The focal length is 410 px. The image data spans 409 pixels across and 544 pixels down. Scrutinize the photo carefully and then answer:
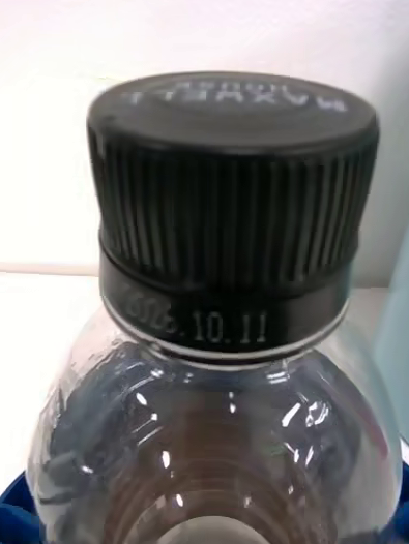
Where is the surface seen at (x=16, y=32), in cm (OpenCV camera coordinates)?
(-10.8, -13.7, 24.3)

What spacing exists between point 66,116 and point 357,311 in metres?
0.237

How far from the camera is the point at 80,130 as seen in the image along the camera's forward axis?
0.271 meters

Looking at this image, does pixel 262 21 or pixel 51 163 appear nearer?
pixel 262 21

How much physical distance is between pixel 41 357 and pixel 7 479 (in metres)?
0.082

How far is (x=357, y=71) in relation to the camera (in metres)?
0.229

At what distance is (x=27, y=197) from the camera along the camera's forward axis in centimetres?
30.4

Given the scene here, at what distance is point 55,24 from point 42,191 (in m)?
0.107

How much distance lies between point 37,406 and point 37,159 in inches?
6.47

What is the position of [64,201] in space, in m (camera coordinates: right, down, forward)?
(-0.101, -0.051, 0.301)

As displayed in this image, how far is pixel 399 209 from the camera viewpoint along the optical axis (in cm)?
27.4

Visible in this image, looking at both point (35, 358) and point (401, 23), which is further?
point (35, 358)

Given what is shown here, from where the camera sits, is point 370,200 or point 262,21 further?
point 370,200

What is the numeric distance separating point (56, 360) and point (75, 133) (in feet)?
0.484

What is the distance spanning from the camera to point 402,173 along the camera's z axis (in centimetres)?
25.9

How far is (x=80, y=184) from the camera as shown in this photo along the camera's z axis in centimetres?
29.2

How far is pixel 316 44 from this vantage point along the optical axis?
22.5 cm

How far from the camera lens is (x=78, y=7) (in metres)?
0.231

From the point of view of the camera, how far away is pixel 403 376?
19.8 centimetres

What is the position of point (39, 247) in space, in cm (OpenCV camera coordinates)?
(-13.0, -1.9, 32.7)

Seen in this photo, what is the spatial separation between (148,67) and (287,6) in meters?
0.082
